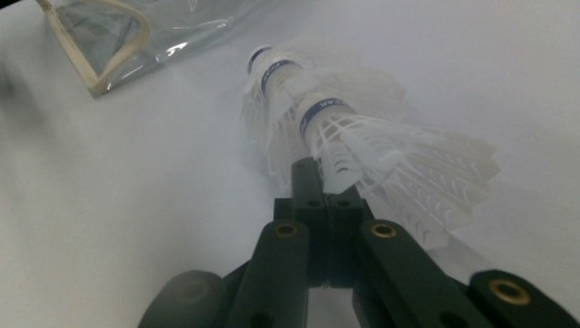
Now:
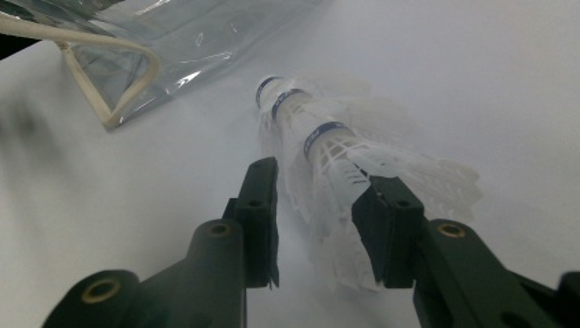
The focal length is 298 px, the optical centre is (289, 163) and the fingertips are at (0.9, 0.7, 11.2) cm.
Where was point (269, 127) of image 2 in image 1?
[258, 99]
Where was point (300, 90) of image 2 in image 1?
[290, 61]
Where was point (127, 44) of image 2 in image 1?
[121, 5]
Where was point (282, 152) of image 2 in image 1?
[271, 127]
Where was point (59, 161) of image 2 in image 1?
[42, 128]
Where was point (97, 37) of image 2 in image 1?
out of view
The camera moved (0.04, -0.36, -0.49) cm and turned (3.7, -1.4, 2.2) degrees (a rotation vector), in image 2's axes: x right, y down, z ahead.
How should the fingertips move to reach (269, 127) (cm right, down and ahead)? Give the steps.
Match in image 1: (258, 99)
Lens distortion: small
Without the rotation = (258, 99) rotated by (-3.7, 1.4, -2.2) degrees = (264, 120)
Parallax in y = 120 - 127 = -7 px, too small to triangulate
Estimated depth ≈ 18.1 cm
Right of the camera = (x - centre x) × depth / focal length = (269 - 289) × 18.1 / 298 = -1.2 cm
Down from the camera = (y - centre y) × depth / focal length = (127 - 163) × 18.1 / 298 = -2.2 cm
Offset = (right, down, depth) - fingertips = (-1.2, -2.2, 18.1) - (0.9, 0.7, 11.2) = (-2.1, -2.9, 6.9) cm
Between the fingers? no
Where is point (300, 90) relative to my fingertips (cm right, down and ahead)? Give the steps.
Match in image 1: (290, 61)
Lens distortion: small
Without the rotation = (290, 61) rotated by (-3.7, 1.4, -2.2) degrees = (294, 82)
Parallax in y = 82 - 90 = -8 px, too small to triangulate
Estimated depth ≈ 17.2 cm
Right of the camera = (x - centre x) × depth / focal length = (300 - 289) × 17.2 / 298 = 0.6 cm
Down from the camera = (y - centre y) × depth / focal length = (90 - 163) × 17.2 / 298 = -4.2 cm
Offset = (right, down, depth) - fingertips = (0.6, -4.2, 17.2) - (0.9, 0.7, 11.2) = (-0.3, -4.9, 6.0) cm
Between the fingers? no
